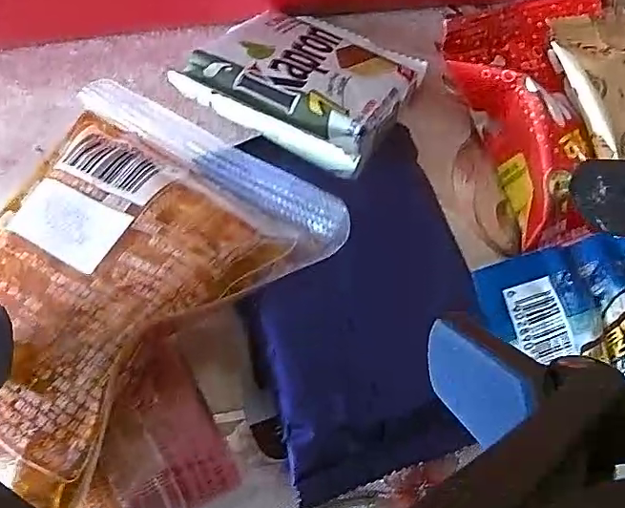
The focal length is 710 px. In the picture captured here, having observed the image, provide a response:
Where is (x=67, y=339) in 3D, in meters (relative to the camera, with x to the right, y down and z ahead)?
(-0.052, 0.019, 0.148)

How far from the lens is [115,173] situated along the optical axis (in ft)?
0.58

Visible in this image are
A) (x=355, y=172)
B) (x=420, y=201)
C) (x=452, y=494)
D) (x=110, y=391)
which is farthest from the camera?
(x=420, y=201)

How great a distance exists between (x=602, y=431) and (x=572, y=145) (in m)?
0.15

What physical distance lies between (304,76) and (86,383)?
0.10m

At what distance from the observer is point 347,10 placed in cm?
25.4

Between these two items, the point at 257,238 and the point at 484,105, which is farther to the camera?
the point at 484,105

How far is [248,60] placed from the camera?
198 millimetres

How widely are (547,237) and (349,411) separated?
0.09m

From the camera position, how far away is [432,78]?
25.1cm

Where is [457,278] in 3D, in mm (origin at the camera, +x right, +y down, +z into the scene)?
(42, 8, 207)

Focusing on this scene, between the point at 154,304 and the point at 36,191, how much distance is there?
50 millimetres

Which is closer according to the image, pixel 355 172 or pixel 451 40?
pixel 355 172

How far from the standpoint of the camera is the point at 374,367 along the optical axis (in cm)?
18.6

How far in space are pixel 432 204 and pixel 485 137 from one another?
0.04 metres

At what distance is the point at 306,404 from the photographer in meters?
0.17

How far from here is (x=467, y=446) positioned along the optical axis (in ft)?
0.63

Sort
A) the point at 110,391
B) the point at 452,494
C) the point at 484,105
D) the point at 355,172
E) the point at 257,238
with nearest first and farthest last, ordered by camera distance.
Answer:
the point at 452,494, the point at 110,391, the point at 257,238, the point at 355,172, the point at 484,105

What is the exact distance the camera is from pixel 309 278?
0.621ft

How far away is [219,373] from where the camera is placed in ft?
0.59

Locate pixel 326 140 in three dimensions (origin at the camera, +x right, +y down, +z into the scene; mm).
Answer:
(4, -30, 187)

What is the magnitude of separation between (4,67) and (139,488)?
15.3 cm
